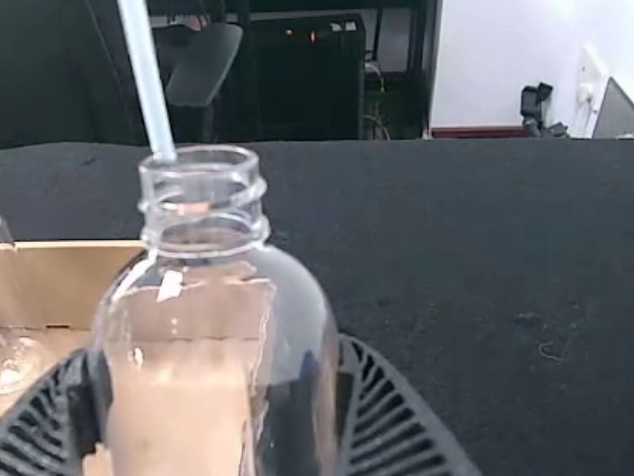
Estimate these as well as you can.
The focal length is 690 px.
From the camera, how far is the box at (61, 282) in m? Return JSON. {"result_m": 0.31}
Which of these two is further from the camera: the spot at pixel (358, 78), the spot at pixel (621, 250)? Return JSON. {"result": "spot at pixel (358, 78)"}
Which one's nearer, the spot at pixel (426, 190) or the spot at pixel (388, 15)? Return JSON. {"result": "spot at pixel (426, 190)"}
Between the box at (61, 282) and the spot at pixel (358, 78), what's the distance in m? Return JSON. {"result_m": 1.85}
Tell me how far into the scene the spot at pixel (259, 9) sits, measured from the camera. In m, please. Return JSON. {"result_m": 1.97}
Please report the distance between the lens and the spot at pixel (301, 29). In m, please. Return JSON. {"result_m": 1.97}
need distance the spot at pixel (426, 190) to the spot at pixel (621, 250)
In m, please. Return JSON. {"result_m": 0.10}
